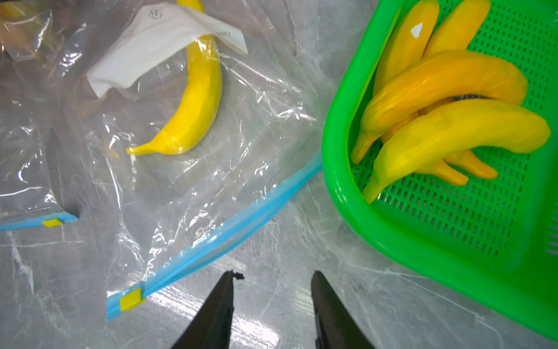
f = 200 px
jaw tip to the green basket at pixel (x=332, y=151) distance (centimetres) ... 7.4
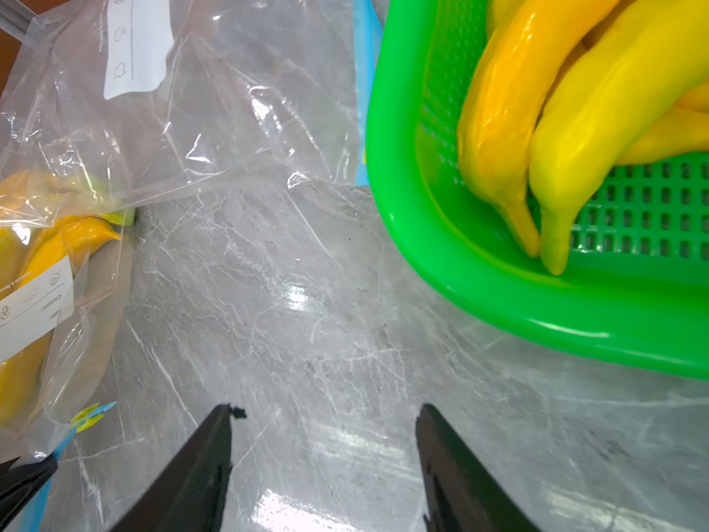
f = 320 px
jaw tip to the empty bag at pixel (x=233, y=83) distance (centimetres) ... 29.1
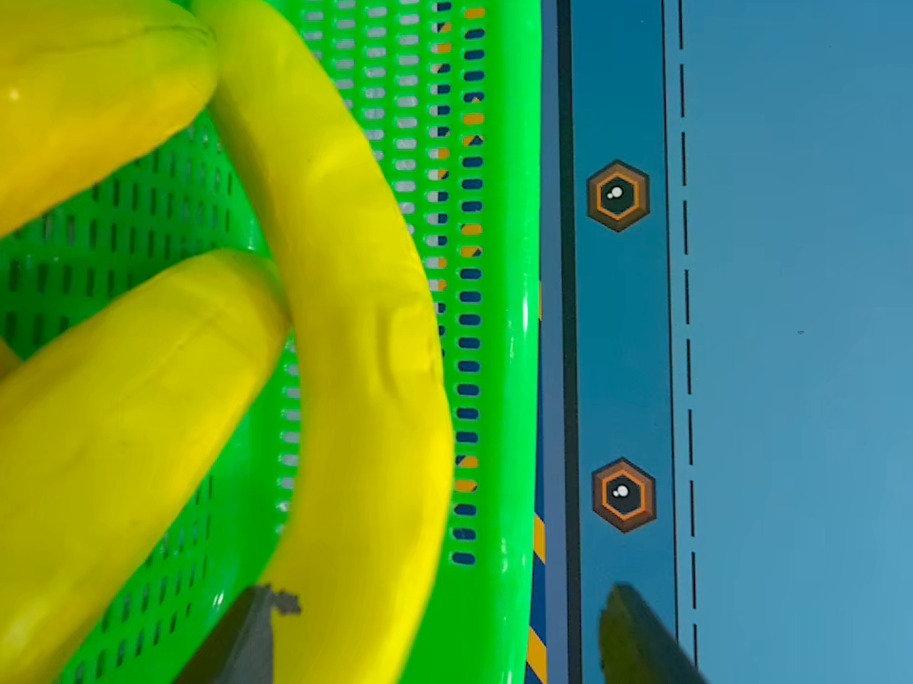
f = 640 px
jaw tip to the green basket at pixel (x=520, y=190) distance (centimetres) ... 14.8
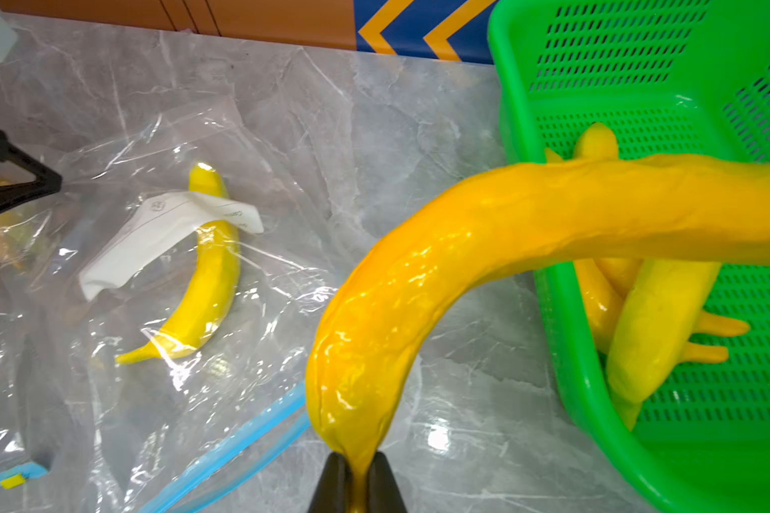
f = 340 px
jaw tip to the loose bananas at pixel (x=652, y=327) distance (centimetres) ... 20.7
